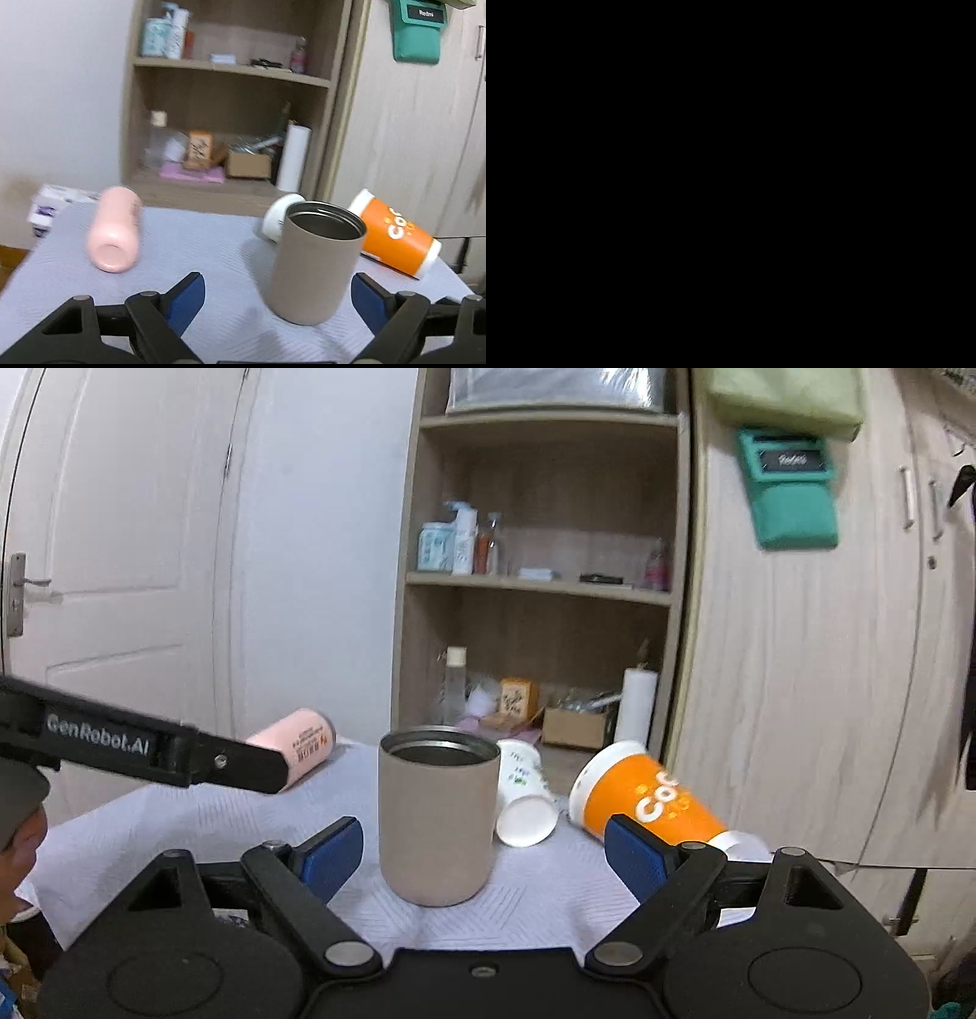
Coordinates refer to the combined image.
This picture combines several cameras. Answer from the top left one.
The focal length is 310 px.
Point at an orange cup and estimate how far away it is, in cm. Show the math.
Pixel: (395, 235)
Endpoints: (373, 259), (403, 217)
Size in pixels = √((403 - 373)² + (259 - 217)²) = 52 px
True size ≈ 7.0 cm
Distance = focal length · true size / size in pixels = 310 · 7.0 / 52 = 41.7 cm
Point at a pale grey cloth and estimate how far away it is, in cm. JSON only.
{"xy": [197, 248], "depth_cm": 37.1}
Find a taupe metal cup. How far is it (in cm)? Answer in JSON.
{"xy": [314, 262], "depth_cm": 25.0}
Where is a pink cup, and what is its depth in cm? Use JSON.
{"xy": [116, 229], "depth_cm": 28.1}
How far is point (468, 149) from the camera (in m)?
0.750
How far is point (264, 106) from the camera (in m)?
0.946
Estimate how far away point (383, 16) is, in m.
0.571
